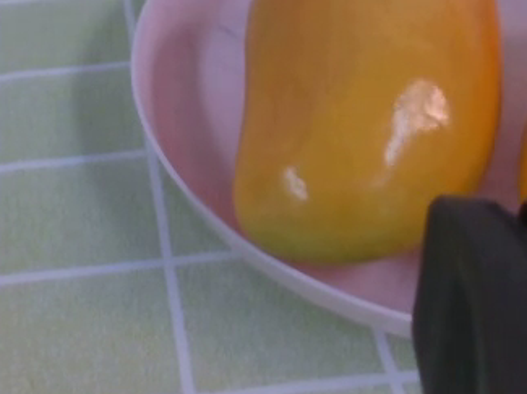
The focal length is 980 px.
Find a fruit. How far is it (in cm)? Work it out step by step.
Pixel: (375, 49)
Edges: (246, 70), (500, 92)
Span in the image = √((500 - 246)² + (92 - 70)²) = 255 px
Real span ≈ 6.3 cm
Depth = focal length · real span / span in the image = 980 · 6.3 / 255 = 24.2 cm
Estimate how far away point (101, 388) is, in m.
0.237
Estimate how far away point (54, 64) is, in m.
0.324
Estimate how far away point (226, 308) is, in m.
0.251
